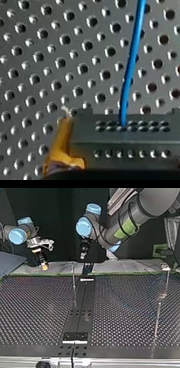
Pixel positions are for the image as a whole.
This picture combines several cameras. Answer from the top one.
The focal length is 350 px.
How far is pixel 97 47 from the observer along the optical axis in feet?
0.959

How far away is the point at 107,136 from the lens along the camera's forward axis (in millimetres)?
124

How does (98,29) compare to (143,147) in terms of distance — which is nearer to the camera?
(143,147)

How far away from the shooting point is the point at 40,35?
0.306 metres

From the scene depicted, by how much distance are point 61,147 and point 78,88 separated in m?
0.178

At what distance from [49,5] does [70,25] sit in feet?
0.079

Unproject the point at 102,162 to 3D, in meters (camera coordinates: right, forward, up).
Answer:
(0.004, 0.126, -0.026)

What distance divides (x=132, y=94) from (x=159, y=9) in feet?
0.237

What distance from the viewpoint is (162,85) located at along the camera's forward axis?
0.931ft

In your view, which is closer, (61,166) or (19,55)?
(61,166)

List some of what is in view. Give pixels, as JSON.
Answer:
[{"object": "blue cable", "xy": [136, 36]}]

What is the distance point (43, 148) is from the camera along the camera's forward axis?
32.9cm

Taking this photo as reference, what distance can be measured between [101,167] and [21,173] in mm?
223

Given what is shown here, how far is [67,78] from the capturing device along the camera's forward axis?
1.005 ft

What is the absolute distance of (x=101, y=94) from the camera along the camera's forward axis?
30.1cm

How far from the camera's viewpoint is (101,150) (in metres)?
0.123

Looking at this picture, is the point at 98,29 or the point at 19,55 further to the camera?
the point at 19,55

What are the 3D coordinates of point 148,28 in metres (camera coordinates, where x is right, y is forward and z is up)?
(0.047, 0.277, 0.049)
